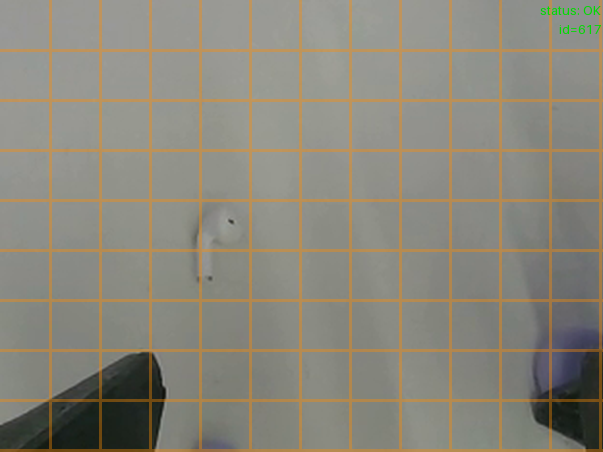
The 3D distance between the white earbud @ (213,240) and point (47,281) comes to 7 centimeters.
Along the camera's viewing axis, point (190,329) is 31 centimeters out.
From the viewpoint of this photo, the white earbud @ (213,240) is 32 centimeters away.
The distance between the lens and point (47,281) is 30 centimeters.
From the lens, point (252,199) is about 34 centimeters away.
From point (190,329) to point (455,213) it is 15 centimeters.
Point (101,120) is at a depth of 33 centimeters.
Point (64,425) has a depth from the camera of 11 centimeters.
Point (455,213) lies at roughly 37 centimeters from the camera.
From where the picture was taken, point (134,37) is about 35 centimeters away.
